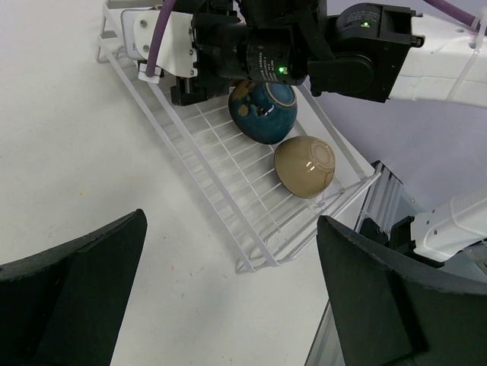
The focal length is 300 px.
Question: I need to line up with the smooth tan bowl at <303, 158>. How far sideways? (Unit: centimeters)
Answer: 9.9 centimeters right or so.

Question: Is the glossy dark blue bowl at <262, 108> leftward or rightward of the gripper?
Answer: Right for the glossy dark blue bowl at <262, 108>.

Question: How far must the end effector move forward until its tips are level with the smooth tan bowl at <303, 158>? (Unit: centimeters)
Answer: It's 25.2 centimeters.

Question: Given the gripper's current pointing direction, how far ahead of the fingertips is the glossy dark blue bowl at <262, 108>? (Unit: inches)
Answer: The glossy dark blue bowl at <262, 108> is 12.0 inches ahead.

